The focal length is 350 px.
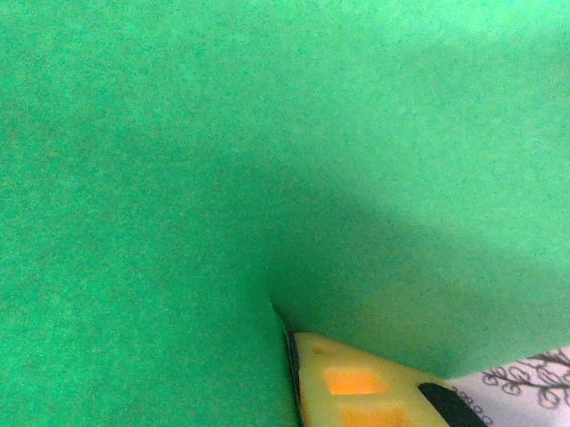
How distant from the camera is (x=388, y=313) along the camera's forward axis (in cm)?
6.3

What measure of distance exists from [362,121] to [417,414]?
0.150 feet

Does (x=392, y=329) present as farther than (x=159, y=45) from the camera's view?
Yes

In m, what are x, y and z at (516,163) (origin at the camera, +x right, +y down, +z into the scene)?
(0.027, -0.006, 0.040)

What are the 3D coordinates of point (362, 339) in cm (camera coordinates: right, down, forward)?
(1.5, 2.6, 7.1)

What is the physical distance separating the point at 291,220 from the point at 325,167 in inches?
0.49

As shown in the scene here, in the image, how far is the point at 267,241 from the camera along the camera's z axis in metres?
0.064

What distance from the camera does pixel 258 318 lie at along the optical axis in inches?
2.68

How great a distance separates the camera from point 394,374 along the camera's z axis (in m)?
0.065

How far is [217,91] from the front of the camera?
48 mm

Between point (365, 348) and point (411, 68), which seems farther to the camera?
point (365, 348)

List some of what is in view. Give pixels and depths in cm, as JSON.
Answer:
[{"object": "paper", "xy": [178, 178], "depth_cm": 5.3}]

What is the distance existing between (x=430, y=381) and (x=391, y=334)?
0.035ft

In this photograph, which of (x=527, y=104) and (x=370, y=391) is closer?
(x=527, y=104)

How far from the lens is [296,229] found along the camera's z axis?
62mm

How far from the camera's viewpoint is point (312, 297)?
2.81 inches

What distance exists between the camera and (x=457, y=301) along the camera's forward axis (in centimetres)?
5.3

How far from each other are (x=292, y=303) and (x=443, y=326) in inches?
1.18
